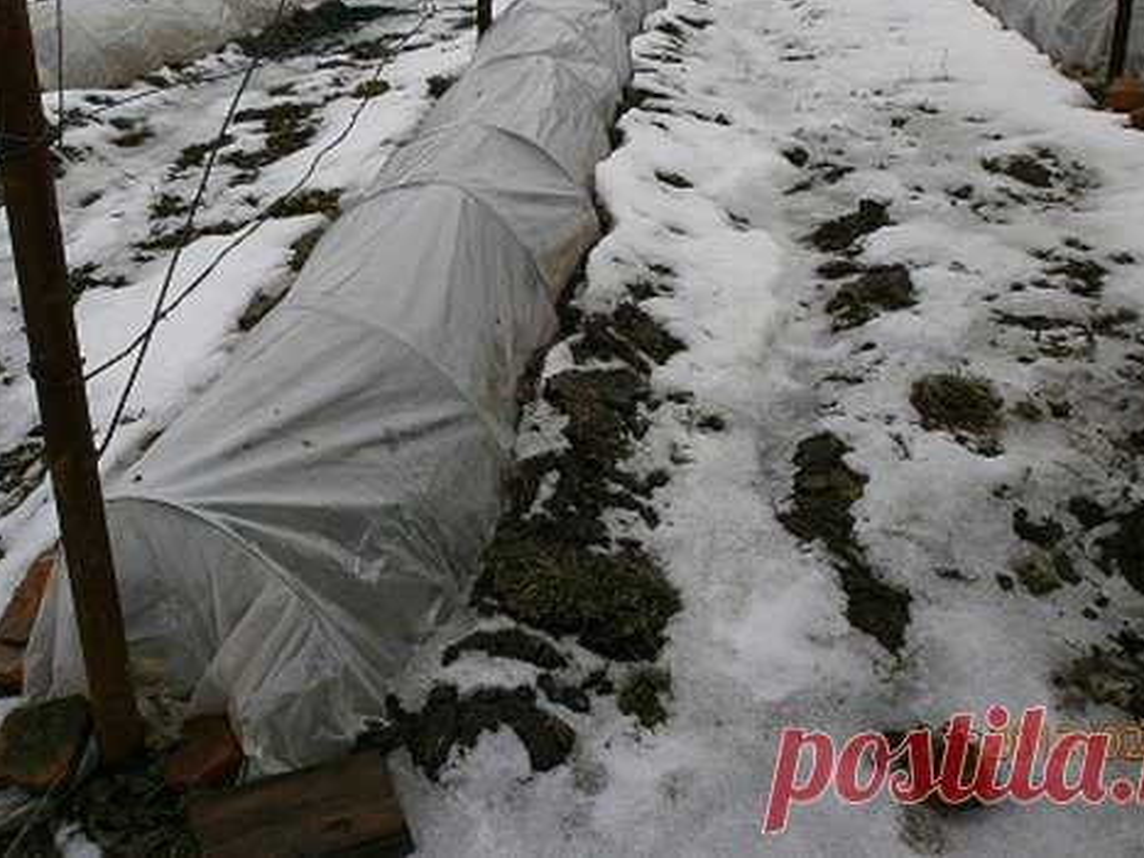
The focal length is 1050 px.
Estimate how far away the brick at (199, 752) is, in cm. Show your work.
Edge pixels: (164, 756), (244, 756)
Real span: about 20.9 cm
Span in the image = 244 - 164 = 80 px
Distance = focal length * real span / span in the image = 1050 * 20.9 / 80 = 274.3 cm
